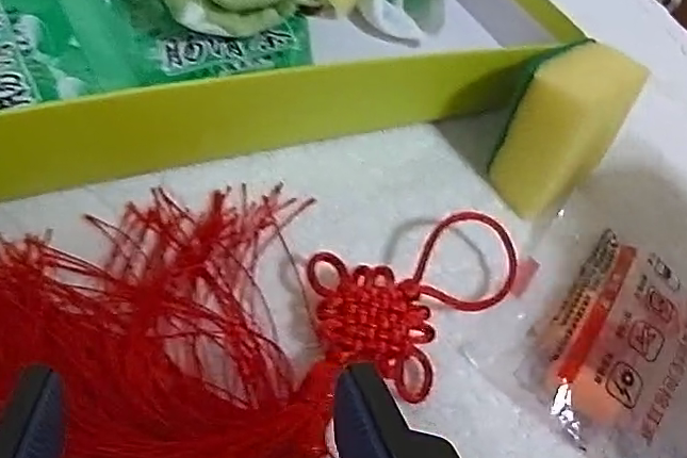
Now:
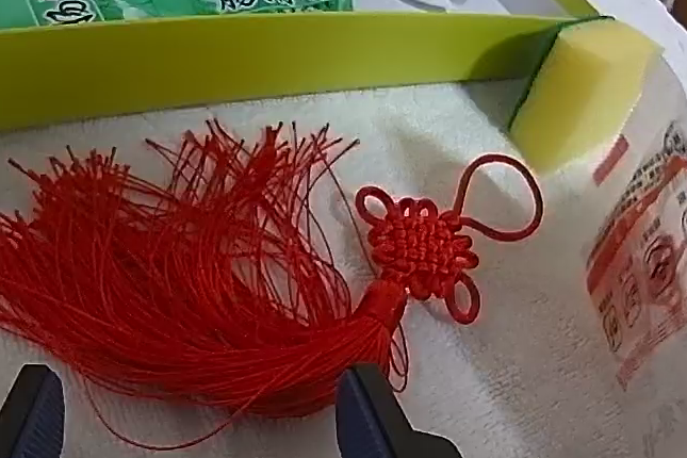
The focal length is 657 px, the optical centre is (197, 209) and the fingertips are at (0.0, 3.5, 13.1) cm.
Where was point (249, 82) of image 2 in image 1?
[198, 144]
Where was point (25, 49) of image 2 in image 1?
out of view
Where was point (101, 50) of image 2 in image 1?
[28, 132]
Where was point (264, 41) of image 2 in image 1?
[208, 102]
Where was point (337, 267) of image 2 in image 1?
[281, 344]
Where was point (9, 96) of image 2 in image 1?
out of view
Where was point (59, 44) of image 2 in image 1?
out of view
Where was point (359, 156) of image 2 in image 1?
[315, 216]
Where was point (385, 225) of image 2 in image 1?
[334, 297]
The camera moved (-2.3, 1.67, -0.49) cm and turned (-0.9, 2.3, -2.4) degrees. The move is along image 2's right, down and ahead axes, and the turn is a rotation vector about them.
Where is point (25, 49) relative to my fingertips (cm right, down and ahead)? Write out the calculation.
In image 1: out of view, so can't triangulate
Depth ≈ 15.0 cm
Right of the camera ≈ -4.1 cm
Down from the camera ≈ -3.8 cm
From the fingertips = (right, down, depth) - fingertips = (-4.1, -3.8, 15.0) - (0.0, 3.5, 13.1) = (-4.1, -7.3, 1.9) cm
Would closing now pinch that exact spot? no
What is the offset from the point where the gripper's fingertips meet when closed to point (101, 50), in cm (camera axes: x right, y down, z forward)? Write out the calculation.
In image 1: (28, 132)
Lens distortion: small
With the camera's turn undone = (28, 132) rotated by (0.9, -2.3, 2.4) degrees = (3, 113)
Disparity in x = 3 - 101 = -98 px
Pixels from centre = 3 - 197 = -194 px
Depth = (focal length × move right - pixels from centre × move ahead) / disparity = (657 × (-2.3) - (-194) × (-0.49)) / (-98) = (-1511.1 - 95.06) / (-98) = -1606.16 / (-98) = 16.4 cm
Right of the camera = (x - centre x) × depth / focal length = (101 - 197) × 16.4 / 657 = -2.4 cm
Down from the camera = (y - centre y) × depth / focal length = (50 - 209) × 16.4 / 657 = -4.0 cm
From the fingertips = (right, down, depth) - fingertips = (-2.4, -4.0, 16.4) - (0.0, 3.5, 13.1) = (-2.4, -7.5, 3.3) cm
Would closing now pinch that exact spot? no
